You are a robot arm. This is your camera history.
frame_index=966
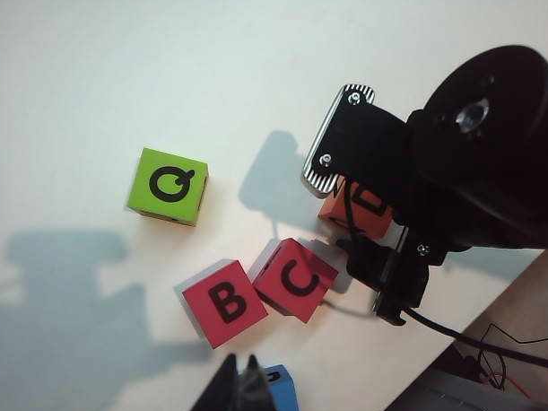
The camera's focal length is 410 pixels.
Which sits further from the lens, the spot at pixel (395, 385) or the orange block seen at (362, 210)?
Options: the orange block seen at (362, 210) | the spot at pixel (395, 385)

the spot at pixel (395, 385)

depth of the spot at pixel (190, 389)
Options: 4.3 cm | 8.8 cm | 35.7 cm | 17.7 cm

35.7 cm

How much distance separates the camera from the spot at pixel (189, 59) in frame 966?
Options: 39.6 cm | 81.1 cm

39.6 cm

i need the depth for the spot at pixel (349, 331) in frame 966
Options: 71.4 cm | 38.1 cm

38.1 cm

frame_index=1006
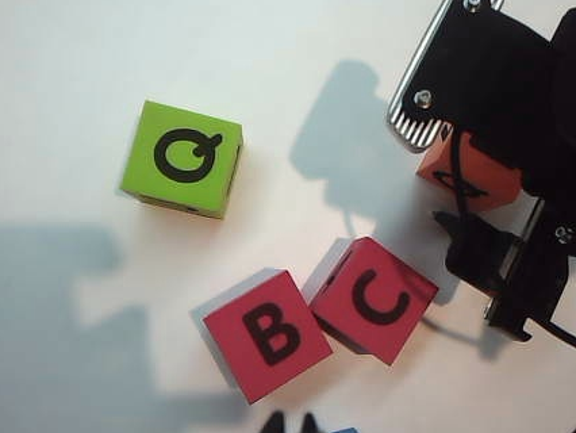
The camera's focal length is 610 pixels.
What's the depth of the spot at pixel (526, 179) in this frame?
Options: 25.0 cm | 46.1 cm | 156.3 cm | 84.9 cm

25.0 cm

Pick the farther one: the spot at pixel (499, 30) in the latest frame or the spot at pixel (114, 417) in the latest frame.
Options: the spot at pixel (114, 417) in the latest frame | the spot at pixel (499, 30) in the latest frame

the spot at pixel (114, 417) in the latest frame

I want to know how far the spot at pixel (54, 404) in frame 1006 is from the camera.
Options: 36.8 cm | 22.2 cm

36.8 cm

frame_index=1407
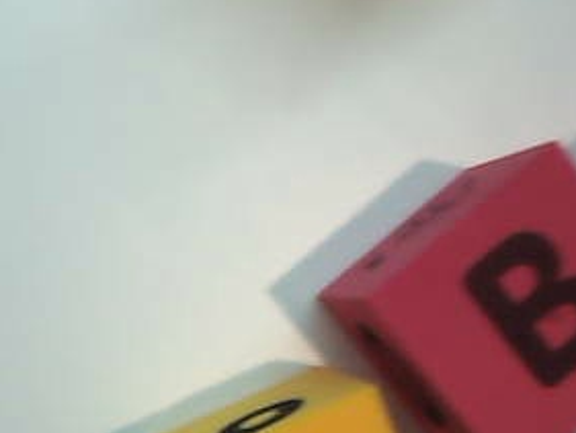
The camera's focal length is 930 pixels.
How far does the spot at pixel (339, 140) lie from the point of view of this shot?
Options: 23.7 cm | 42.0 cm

23.7 cm

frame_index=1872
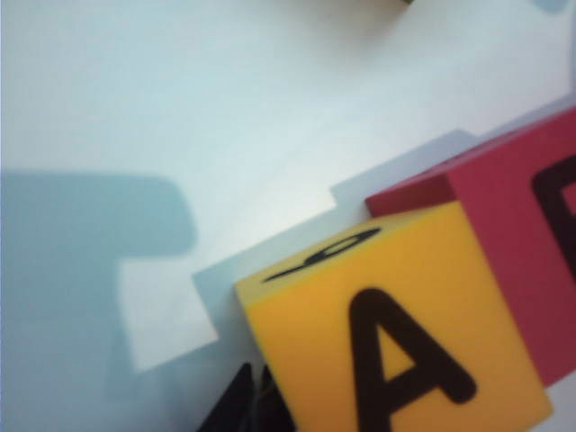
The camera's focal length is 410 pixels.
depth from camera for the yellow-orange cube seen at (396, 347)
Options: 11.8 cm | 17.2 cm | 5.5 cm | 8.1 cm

8.1 cm

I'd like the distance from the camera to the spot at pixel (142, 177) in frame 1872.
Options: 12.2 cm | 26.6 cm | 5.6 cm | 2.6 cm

12.2 cm

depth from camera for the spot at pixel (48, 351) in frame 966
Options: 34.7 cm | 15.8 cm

34.7 cm

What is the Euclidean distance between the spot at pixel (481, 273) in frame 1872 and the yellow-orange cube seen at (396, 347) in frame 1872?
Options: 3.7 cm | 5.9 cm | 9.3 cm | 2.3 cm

2.3 cm

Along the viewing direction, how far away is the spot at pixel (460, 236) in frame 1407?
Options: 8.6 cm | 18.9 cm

18.9 cm

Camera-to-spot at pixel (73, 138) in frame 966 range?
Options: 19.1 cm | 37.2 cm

37.2 cm

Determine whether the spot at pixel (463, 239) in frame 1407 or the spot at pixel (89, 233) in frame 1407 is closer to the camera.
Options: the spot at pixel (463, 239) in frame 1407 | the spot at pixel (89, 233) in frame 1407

the spot at pixel (463, 239) in frame 1407

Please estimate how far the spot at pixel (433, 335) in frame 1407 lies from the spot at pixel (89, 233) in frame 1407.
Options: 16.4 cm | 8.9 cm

8.9 cm

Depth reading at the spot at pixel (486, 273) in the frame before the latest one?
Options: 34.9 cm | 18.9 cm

18.9 cm

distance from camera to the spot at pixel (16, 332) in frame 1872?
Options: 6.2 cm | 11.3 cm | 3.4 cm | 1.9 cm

11.3 cm

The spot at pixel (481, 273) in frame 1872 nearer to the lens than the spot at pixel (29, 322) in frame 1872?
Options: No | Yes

Yes

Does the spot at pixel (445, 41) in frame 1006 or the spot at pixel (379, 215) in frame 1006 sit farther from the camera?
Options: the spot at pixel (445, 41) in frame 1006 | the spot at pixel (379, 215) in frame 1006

the spot at pixel (379, 215) in frame 1006

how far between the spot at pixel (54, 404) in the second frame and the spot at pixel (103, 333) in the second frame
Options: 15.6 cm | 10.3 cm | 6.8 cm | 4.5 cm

4.5 cm

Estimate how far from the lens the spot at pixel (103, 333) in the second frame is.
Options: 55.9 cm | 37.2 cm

37.2 cm

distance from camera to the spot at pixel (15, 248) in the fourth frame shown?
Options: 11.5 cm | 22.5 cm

11.5 cm

